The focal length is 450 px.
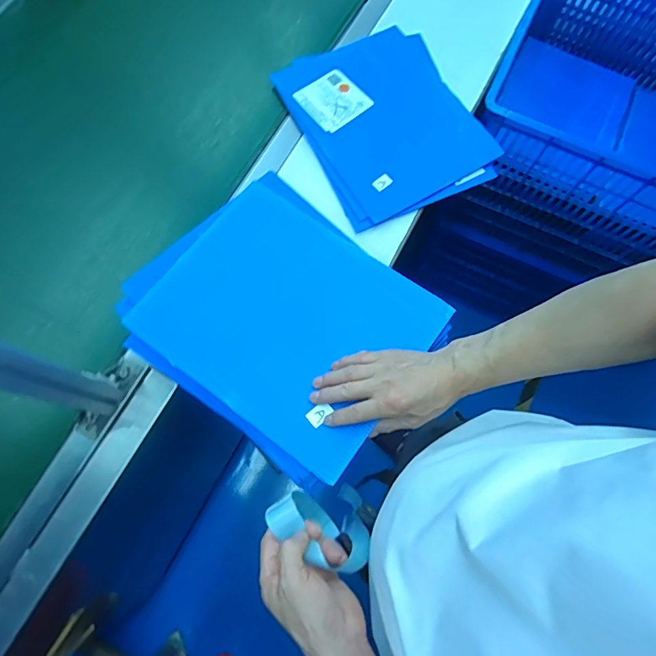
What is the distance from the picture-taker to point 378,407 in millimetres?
488

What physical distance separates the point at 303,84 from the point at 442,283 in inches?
32.75

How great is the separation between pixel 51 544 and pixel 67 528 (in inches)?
1.09

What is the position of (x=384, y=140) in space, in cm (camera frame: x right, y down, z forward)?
(10.0, -32.7, 78.3)

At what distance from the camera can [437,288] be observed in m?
1.495

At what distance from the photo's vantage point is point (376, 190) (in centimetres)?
75.1

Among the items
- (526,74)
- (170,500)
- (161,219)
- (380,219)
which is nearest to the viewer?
(380,219)

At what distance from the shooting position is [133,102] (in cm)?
107.7

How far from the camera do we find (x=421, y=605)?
334 mm

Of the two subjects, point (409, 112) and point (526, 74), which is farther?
point (526, 74)

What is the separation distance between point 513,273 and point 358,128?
68.0 cm

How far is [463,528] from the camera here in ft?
1.053

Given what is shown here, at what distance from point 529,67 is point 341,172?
62.6cm

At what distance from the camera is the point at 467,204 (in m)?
1.086

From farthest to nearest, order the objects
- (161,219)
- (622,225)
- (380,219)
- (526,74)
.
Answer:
(161,219) → (526,74) → (622,225) → (380,219)

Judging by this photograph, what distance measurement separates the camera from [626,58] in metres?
1.076

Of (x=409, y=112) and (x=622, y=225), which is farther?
(x=622, y=225)

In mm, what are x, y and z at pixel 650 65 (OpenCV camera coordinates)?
(766, -622, 1062)

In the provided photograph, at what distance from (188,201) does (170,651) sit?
120.8 centimetres

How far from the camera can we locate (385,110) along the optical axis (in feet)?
2.640

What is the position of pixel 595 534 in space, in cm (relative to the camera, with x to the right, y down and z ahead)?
(13.9, 10.7, 23.2)

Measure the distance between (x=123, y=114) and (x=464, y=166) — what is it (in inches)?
32.45

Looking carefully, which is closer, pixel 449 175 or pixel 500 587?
pixel 500 587
